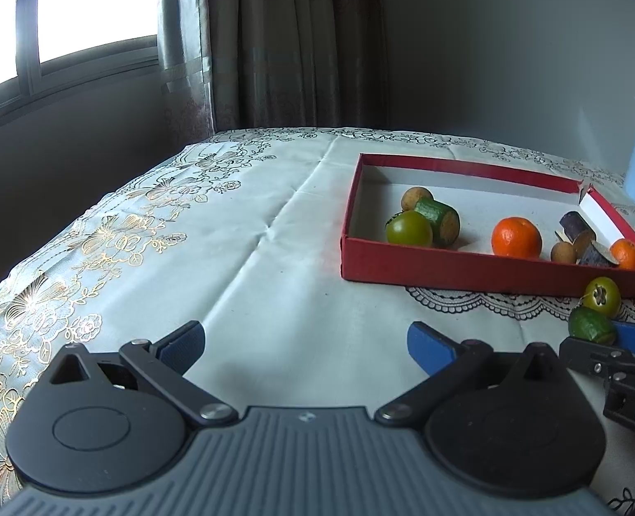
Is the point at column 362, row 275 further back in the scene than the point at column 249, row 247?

no

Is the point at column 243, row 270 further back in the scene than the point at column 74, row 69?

no

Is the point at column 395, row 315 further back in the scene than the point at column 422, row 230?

no

